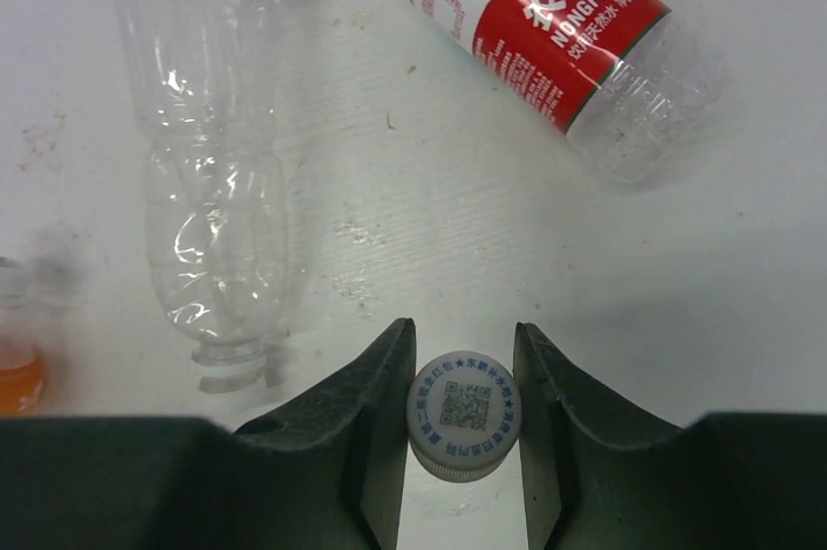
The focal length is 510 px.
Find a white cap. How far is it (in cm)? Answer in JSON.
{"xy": [462, 406], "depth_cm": 12.3}
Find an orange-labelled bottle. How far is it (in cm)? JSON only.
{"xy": [13, 369], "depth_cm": 24.3}
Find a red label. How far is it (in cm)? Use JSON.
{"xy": [555, 34], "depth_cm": 18.6}
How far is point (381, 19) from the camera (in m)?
0.25
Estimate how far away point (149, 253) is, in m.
0.24
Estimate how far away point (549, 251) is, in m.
0.24
